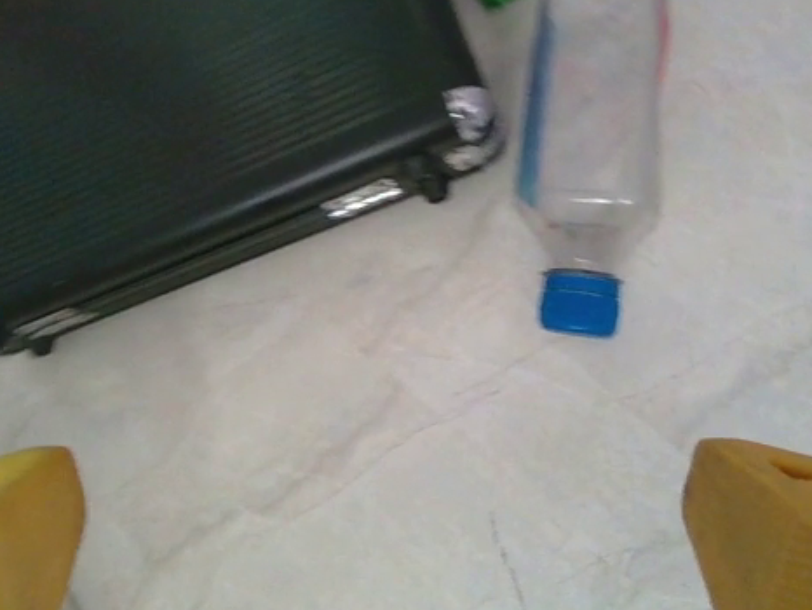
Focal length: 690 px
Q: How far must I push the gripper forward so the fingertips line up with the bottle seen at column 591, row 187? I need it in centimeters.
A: The axial distance from the jaws to the bottle seen at column 591, row 187 is 17.0 centimeters.
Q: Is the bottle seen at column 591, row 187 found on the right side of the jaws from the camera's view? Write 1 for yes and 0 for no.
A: 1
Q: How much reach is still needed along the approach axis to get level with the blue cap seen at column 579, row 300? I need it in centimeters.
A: Projected onto the approach axis, the distance from the fingertips to the blue cap seen at column 579, row 300 comes to 15.3 centimeters.
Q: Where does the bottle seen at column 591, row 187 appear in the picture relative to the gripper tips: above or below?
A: The bottle seen at column 591, row 187 appears above the gripper tips in the picture.
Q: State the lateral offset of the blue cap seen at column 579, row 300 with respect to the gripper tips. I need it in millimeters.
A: For the fingers to line up with the blue cap seen at column 579, row 300, the hand should shift 77 millimeters right.
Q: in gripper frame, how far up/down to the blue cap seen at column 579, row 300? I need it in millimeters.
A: The up/down offset of the blue cap seen at column 579, row 300 from the tool axis, in the tool frame, is 69 millimeters down.
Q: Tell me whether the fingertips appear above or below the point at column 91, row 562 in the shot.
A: In the shot, the fingertips are above the point at column 91, row 562.
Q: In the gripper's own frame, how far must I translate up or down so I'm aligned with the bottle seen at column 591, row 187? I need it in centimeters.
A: The gripper's vertical error to the bottle seen at column 591, row 187, expressed in its own frame, is 2.9 centimeters down.
